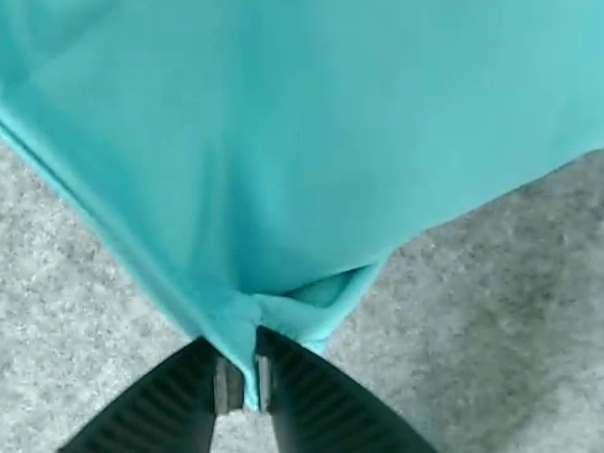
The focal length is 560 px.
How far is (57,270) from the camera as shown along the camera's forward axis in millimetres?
163

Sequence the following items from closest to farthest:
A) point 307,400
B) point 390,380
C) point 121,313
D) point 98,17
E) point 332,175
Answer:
point 307,400 → point 98,17 → point 332,175 → point 121,313 → point 390,380

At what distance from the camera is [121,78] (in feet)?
0.43

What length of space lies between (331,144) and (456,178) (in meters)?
0.04

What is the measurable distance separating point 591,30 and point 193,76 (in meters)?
0.10

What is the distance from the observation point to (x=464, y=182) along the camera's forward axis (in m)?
0.16

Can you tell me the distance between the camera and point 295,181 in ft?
0.48

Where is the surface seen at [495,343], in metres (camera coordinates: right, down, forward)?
(0.066, 0.040, 0.192)

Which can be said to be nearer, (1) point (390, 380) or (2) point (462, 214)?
(2) point (462, 214)

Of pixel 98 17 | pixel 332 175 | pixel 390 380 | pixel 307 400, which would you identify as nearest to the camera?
pixel 307 400

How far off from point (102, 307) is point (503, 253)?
125 millimetres

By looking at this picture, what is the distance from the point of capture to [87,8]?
4.89 inches

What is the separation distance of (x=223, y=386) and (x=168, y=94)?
0.229ft

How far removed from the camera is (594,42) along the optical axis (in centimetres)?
14.4

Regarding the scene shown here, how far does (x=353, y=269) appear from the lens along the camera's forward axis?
0.16 meters

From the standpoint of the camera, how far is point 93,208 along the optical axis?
140 mm

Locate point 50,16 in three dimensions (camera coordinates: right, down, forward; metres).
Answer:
(-0.056, -0.046, 0.124)

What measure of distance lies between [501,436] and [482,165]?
0.12m

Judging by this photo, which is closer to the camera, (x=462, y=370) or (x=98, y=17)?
(x=98, y=17)

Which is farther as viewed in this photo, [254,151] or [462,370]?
[462,370]

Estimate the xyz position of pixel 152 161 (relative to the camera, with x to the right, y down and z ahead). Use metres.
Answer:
(-0.037, -0.016, 0.140)

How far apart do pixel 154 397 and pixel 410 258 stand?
0.10 m

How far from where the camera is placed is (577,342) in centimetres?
19.5
